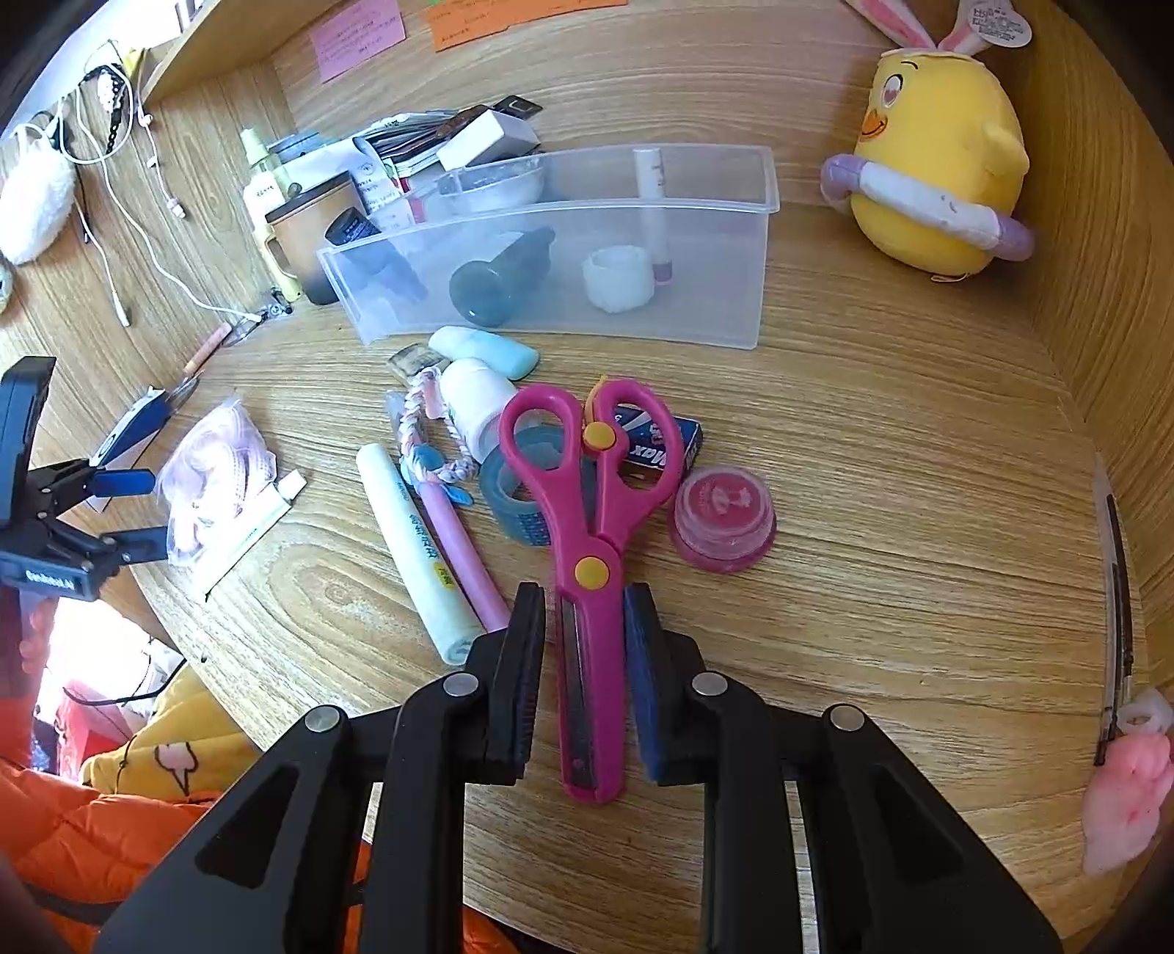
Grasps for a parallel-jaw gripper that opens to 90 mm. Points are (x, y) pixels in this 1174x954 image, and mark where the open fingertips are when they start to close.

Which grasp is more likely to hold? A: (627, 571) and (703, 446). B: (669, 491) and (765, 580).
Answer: B

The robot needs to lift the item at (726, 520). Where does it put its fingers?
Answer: [[637, 517], [809, 538]]

